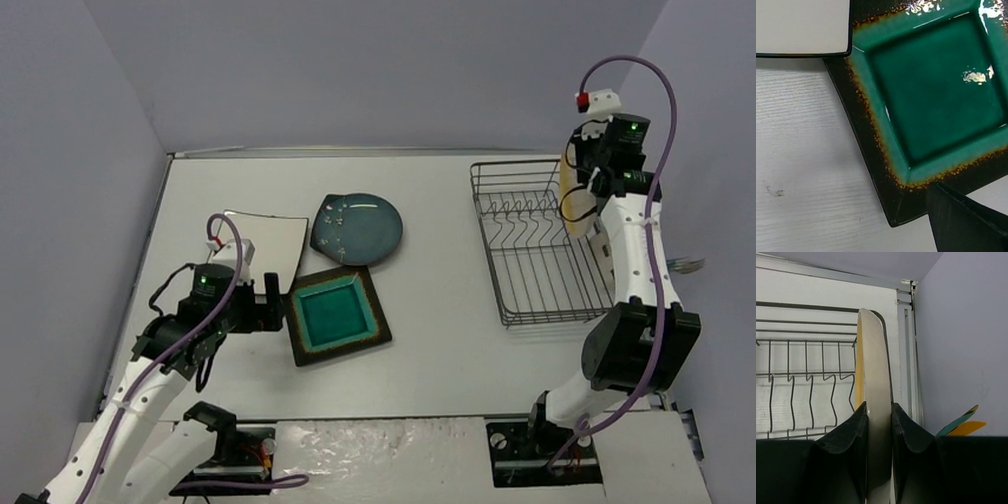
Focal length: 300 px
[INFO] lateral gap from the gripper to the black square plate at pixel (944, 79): Right 4 in.
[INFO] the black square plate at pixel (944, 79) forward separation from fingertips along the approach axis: 6 in.
